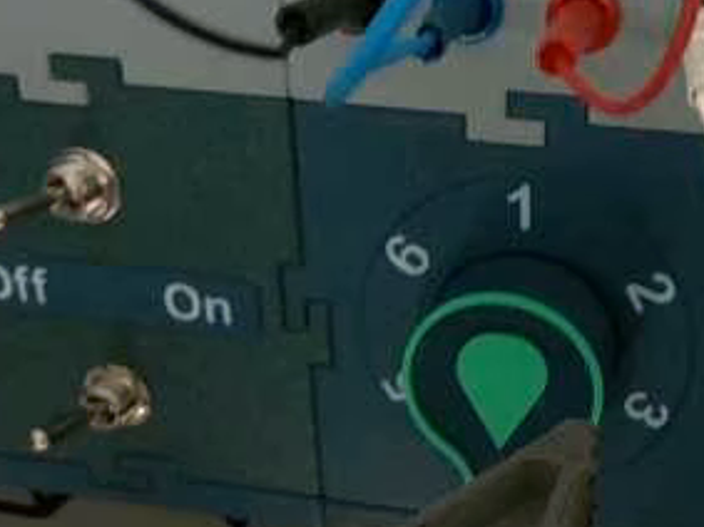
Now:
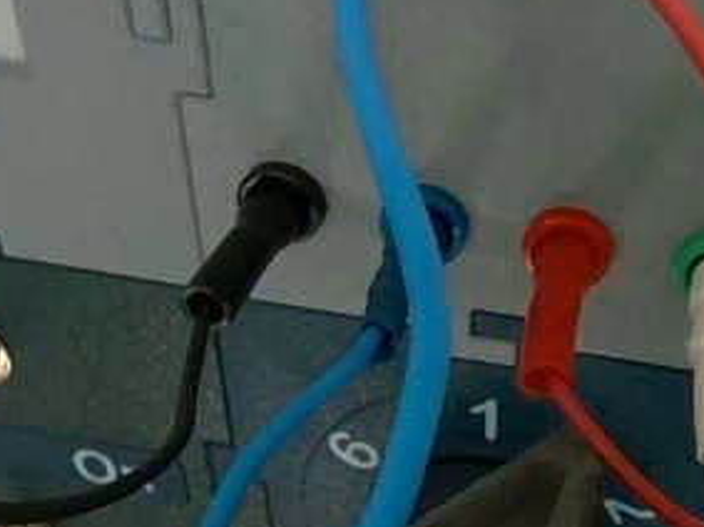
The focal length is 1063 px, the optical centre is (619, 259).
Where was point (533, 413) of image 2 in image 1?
[561, 196]
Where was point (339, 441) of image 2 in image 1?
[395, 246]
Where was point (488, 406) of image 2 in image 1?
[523, 192]
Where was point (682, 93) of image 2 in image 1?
out of view
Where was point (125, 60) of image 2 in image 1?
out of view
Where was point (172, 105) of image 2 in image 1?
out of view
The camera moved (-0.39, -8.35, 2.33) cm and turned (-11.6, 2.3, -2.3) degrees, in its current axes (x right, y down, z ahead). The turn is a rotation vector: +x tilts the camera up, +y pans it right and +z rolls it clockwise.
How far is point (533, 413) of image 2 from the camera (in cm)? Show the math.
In image 1: (561, 196)
Lens distortion: small
Corrected for the turn = (561, 196) rotated by (11.6, -2.3, 2.3) degrees = (522, -29)
Shift in y = -29 − 413 = -442 px
Pixels from centre = -29 − 259 = -288 px
Depth = (focal length × move down − pixels from centre × move ahead) ÷ shift = (1063 × (-8.35) − (-288) × 2.33) ÷ (-442) = (-8876.05 − (-671.04)) ÷ (-442) = -8205.01 ÷ (-442) = 18.6 cm
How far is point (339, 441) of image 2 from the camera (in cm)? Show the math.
In image 1: (395, 246)
Lens distortion: small
Corrected for the turn = (395, 246) rotated by (11.6, -2.3, 2.3) degrees = (349, 16)
Shift in y = 16 − 441 = -425 px
Pixels from centre = 16 − 259 = -243 px
Depth = (focal length × move down − pixels from centre × move ahead) ÷ shift = (1063 × (-8.35) − (-243) × 2.33) ÷ (-425) = (-8876.05 − (-566.19)) ÷ (-425) = -8309.86 ÷ (-425) = 19.6 cm
